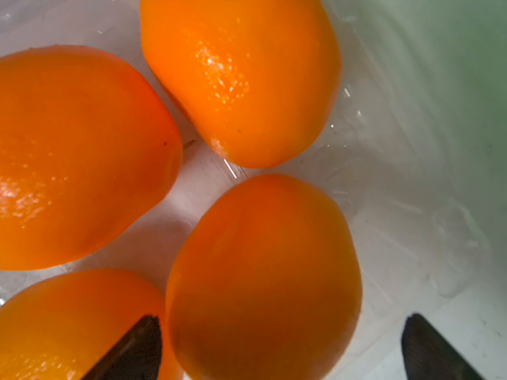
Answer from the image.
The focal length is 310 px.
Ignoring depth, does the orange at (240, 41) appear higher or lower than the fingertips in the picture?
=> Higher.
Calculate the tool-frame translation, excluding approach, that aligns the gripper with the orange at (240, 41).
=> 0.013 metres left; 0.075 metres up.
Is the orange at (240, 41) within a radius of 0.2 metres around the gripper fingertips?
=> Yes.
